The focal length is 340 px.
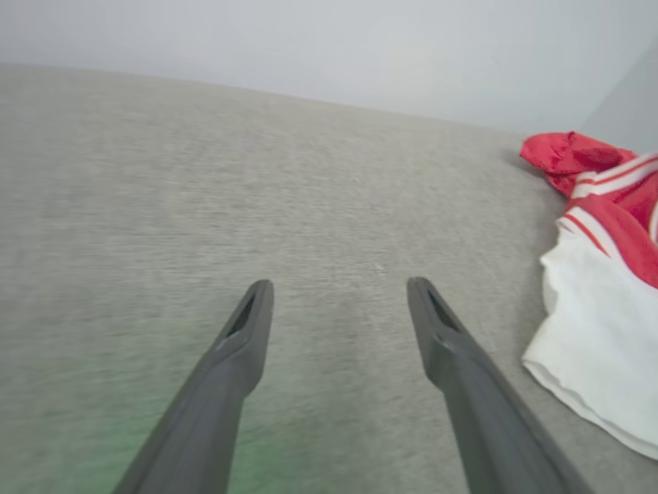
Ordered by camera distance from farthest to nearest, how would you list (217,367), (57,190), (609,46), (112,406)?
(609,46), (57,190), (112,406), (217,367)

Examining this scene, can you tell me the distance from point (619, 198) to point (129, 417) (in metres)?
0.304

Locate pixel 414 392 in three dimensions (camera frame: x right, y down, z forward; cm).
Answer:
(3.2, 5.4, 12.7)

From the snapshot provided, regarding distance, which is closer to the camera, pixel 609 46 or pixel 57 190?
pixel 57 190

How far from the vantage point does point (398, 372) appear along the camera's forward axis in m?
0.129

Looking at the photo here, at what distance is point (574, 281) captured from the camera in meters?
0.174

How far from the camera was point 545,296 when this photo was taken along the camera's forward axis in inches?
6.69

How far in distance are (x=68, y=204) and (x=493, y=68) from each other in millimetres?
492

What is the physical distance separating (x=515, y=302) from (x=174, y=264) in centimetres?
15.9

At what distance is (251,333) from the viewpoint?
82mm

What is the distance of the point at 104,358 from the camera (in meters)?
0.110

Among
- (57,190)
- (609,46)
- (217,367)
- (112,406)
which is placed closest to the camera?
(217,367)

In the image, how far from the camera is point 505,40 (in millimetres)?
405

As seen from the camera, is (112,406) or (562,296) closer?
(112,406)

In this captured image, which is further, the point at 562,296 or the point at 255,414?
the point at 562,296

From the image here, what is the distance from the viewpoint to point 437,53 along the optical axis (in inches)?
15.53

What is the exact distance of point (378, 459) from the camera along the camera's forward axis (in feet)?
0.363

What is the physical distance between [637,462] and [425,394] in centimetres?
10.0

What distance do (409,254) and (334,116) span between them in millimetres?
127

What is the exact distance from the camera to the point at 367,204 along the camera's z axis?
185 millimetres

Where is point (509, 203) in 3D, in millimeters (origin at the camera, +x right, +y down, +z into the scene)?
(123, -30, 225)

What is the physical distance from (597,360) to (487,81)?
421 mm

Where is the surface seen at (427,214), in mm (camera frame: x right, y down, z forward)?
(57, -19, 194)
